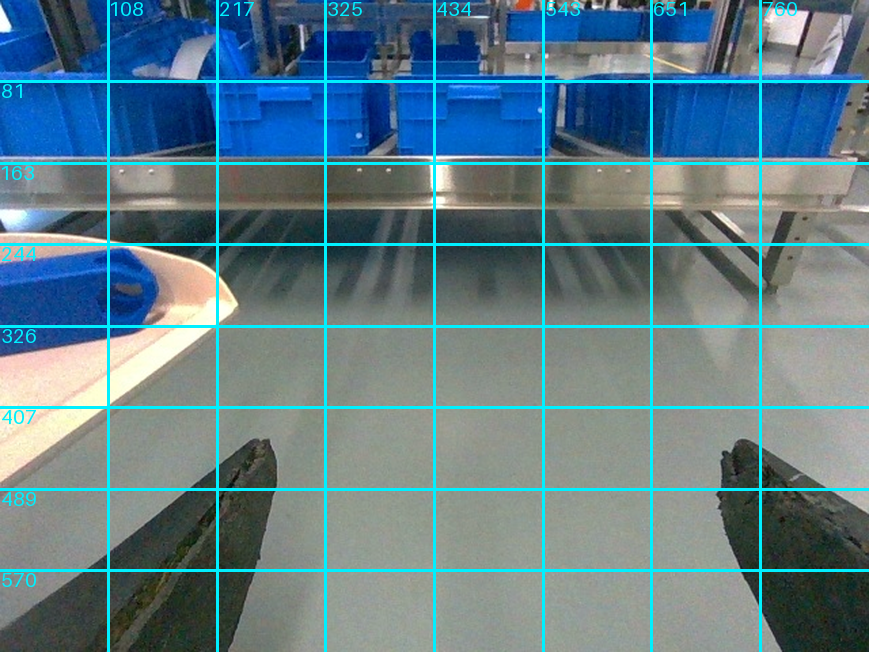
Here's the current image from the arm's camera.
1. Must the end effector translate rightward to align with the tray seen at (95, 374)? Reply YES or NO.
NO
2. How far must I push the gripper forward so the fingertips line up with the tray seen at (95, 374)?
0.152m
